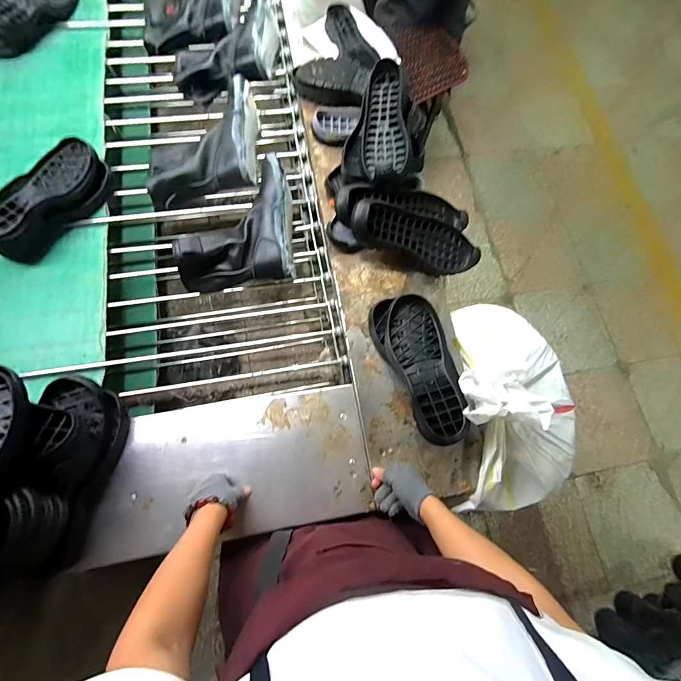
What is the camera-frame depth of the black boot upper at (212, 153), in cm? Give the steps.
Opposite edges: (240, 76), (155, 209)
Actual size across the line of sight ≈ 37.2 cm
Size in the image = √((240 - 155)² + (209 - 76)²) = 158 px
Focal length ≈ 360 px
Depth = focal length · actual size / size in the image = 360 · 37.2 / 158 = 84.8 cm
